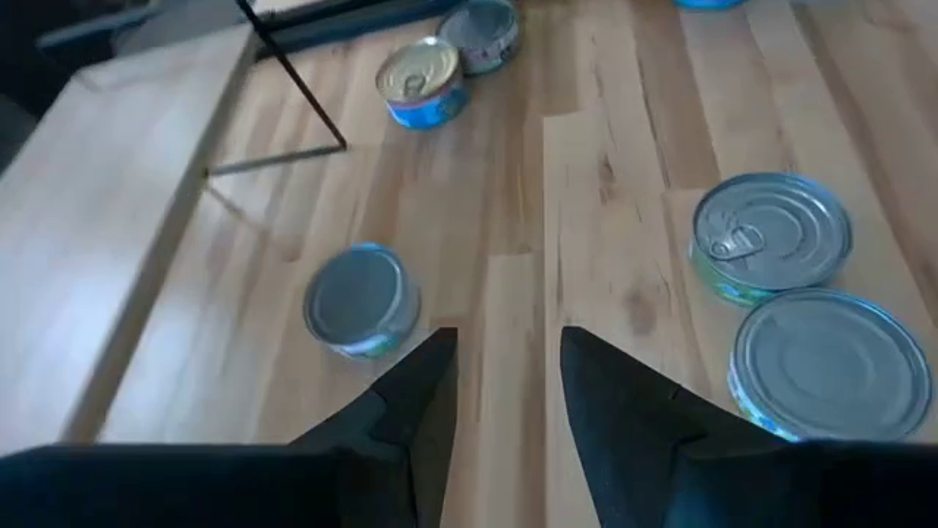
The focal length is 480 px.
Prompt: How far does the arm still need to advance before the fingertips are even with the silver lid at 770,219?
(a) 34.1 centimeters (b) 18.9 centimeters
Response: (b) 18.9 centimeters

Prompt: I'm aiming for the silver-lidded tin at 362,294: left or right from here?
(a) left (b) right
Response: (a) left

Prompt: Is the silver lid at 770,219 right of the gripper or left of it?
(a) right (b) left
Response: (a) right

Prompt: Estimate how much forward motion is left before the fingertips draw even with the silver-lidded tin at 362,294.
(a) 210.5 centimeters (b) 23.1 centimeters (c) 48.2 centimeters (d) 100.7 centimeters
Response: (b) 23.1 centimeters

